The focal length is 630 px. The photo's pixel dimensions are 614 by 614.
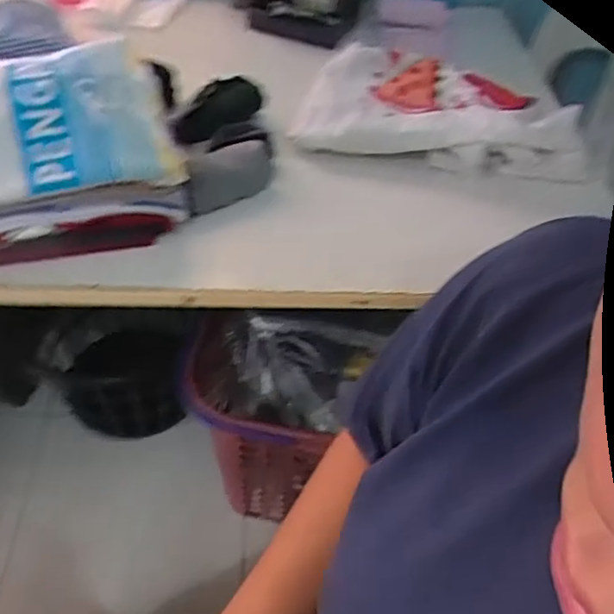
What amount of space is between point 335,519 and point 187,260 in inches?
12.13

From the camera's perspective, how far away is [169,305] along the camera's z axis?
1.931 feet

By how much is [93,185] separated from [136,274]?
0.105 meters

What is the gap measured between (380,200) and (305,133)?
0.389 feet

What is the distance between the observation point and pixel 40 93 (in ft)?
1.804

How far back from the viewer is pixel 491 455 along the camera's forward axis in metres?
0.282

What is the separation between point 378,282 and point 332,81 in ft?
0.867

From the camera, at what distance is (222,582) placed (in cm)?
104.1

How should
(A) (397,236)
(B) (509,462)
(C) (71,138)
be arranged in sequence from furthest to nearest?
(A) (397,236)
(C) (71,138)
(B) (509,462)

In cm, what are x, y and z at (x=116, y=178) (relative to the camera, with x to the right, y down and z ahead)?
(-16.8, -11.3, 55.8)

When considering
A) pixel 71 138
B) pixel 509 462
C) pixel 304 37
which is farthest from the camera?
pixel 304 37

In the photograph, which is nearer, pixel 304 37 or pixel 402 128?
pixel 402 128

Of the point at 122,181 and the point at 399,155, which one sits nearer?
the point at 122,181

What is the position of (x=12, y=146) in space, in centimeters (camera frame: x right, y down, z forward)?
(-25.4, -13.8, 54.5)

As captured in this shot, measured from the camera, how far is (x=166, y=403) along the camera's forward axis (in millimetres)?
1085

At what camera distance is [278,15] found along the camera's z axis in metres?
0.943

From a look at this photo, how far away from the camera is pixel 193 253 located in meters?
0.635

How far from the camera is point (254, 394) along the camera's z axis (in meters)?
0.909

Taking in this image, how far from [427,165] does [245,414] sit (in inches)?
17.48

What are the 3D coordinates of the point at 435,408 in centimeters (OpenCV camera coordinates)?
(6.2, 4.9, 30.4)

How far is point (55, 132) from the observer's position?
1.808 feet

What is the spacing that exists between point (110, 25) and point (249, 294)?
0.608 metres

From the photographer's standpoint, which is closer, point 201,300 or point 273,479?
point 201,300
